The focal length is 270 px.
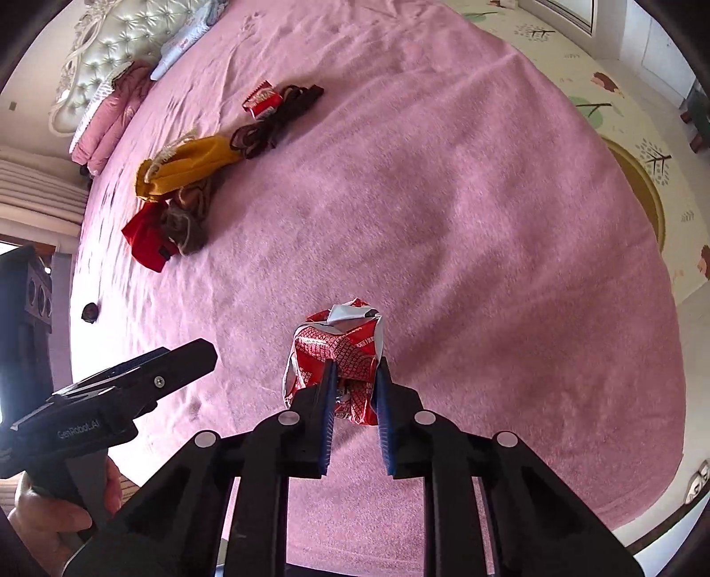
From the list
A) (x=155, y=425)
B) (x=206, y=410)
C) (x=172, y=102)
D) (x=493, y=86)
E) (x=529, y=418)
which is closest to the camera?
(x=529, y=418)

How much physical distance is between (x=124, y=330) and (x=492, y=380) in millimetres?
570

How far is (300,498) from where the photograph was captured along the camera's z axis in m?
0.176

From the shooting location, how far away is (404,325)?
0.164 m

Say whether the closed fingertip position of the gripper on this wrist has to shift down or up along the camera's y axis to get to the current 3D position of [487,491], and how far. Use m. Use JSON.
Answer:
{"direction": "down", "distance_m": 0.020}

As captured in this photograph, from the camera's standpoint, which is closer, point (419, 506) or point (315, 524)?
point (419, 506)

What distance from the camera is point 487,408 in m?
0.133

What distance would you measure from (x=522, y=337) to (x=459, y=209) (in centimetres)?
9.1

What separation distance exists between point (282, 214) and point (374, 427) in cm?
18.1

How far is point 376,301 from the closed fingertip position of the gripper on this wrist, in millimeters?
58

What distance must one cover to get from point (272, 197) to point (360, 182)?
0.293 ft

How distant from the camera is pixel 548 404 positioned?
11.9 centimetres

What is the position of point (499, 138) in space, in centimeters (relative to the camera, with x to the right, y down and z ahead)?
(10.7, -11.7, 15.2)

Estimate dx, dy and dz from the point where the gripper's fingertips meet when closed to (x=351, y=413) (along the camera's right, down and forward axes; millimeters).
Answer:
(-2, 18, -9)

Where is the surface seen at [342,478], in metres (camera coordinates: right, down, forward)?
(-0.008, 0.128, 0.163)

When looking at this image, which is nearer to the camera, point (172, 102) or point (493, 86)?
point (493, 86)

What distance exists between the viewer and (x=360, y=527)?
0.479ft

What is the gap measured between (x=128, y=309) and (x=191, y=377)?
421 millimetres

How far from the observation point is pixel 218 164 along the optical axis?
0.247 metres

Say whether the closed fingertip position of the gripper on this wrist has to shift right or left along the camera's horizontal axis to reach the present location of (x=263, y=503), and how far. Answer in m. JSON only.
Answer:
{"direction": "left", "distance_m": 0.021}

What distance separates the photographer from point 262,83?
25.5cm

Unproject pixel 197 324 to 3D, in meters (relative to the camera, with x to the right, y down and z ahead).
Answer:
(-0.166, 0.028, 0.257)

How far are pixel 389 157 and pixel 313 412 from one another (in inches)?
7.07

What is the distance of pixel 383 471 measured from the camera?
0.492 ft

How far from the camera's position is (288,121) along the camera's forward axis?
0.780ft

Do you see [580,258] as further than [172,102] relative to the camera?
No

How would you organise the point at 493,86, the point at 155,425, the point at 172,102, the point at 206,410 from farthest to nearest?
1. the point at 172,102
2. the point at 155,425
3. the point at 206,410
4. the point at 493,86
